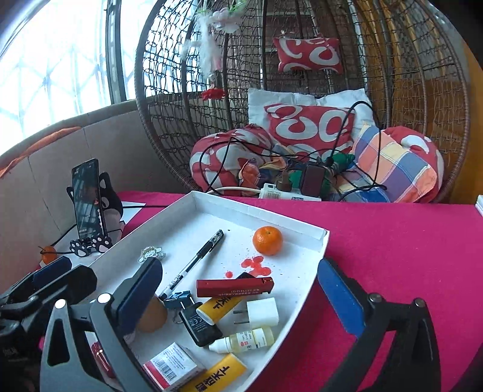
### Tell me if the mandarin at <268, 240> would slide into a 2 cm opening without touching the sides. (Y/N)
N

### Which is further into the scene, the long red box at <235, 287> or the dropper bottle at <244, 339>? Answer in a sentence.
Of the pair the long red box at <235, 287> and the dropper bottle at <244, 339>, the one farther out is the long red box.

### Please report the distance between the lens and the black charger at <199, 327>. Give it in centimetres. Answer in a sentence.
Relative to the camera, the black charger at <199, 327> sits at a depth of 15.0 cm.

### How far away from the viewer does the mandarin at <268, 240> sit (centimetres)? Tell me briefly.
The camera depth at the mandarin at <268, 240> is 23.4 cm.

